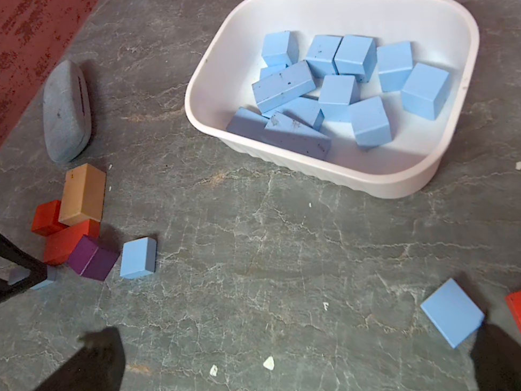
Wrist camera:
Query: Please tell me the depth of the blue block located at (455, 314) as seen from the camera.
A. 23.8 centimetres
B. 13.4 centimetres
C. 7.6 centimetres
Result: A. 23.8 centimetres
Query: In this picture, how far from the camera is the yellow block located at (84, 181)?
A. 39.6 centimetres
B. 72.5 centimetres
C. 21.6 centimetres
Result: A. 39.6 centimetres
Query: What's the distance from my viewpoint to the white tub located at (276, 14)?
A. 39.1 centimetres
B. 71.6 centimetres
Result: A. 39.1 centimetres
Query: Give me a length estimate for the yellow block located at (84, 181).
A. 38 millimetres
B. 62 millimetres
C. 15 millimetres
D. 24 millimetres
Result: B. 62 millimetres
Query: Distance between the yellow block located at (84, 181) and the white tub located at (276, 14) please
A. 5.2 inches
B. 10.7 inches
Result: B. 10.7 inches
